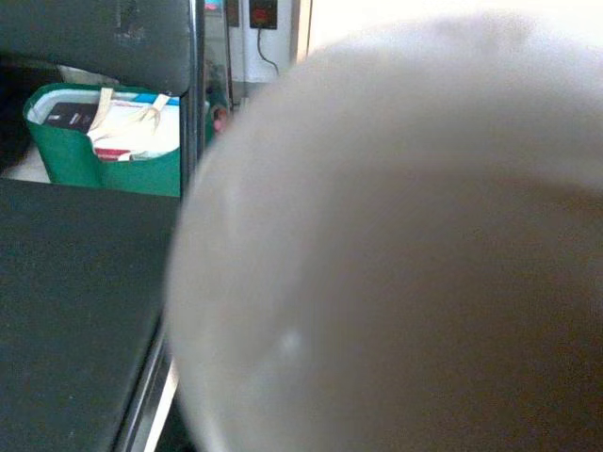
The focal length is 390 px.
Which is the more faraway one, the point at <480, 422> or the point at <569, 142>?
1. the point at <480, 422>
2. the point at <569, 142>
2
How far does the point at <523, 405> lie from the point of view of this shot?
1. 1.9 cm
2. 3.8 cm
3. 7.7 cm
3
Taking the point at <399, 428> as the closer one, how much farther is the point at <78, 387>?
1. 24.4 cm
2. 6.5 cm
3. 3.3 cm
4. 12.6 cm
1
